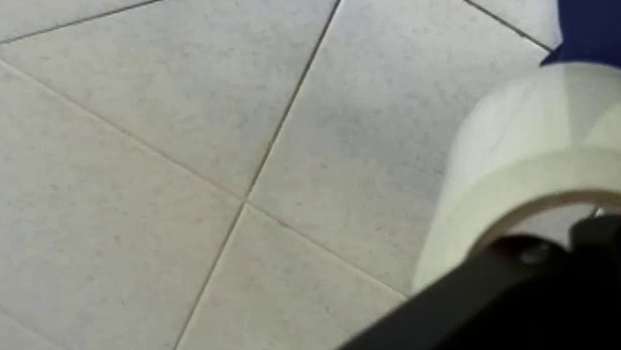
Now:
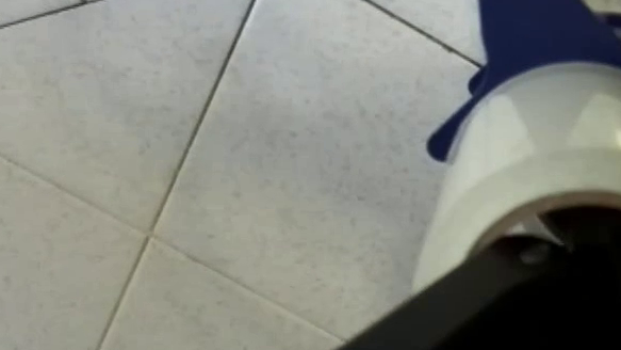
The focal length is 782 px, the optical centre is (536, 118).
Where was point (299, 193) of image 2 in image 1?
[381, 166]
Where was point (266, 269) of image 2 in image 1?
[349, 235]
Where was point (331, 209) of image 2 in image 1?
[409, 181]
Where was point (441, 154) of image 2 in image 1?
hidden
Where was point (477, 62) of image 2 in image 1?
[548, 46]
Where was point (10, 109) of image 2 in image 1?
[125, 85]
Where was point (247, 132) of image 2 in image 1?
[335, 109]
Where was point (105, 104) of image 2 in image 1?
[209, 81]
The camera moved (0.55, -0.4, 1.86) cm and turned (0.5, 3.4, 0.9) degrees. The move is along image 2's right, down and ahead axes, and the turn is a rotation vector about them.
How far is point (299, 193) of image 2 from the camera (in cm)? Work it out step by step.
Match in image 1: (381, 166)
Lens distortion: small
With the camera's turn undone = (381, 166) rotated by (-0.5, -3.4, -0.9) degrees = (333, 176)
Parallax in x = 333 - 299 = 34 px
Pixels from centre = 333 - 536 = -203 px
Depth = (focal length * move right - pixels from centre * move ahead) / parallax = (782 * 0.55 - (-203) * 1.86) / 34 = (430.1 - (-377.58)) / 34 = 807.68 / 34 = 23.8 cm
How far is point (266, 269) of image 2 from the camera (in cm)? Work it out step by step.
Match in image 1: (349, 235)
Lens distortion: small
With the camera's turn undone = (349, 235) rotated by (-0.5, -3.4, -0.9) degrees = (301, 247)
Parallax in x = 301 - 266 = 35 px
Pixels from centre = 301 - 536 = -235 px
Depth = (focal length * move right - pixels from centre * move ahead) / parallax = (782 * 0.55 - (-235) * 1.86) / 35 = (430.1 - (-437.1)) / 35 = 867.2 / 35 = 24.8 cm
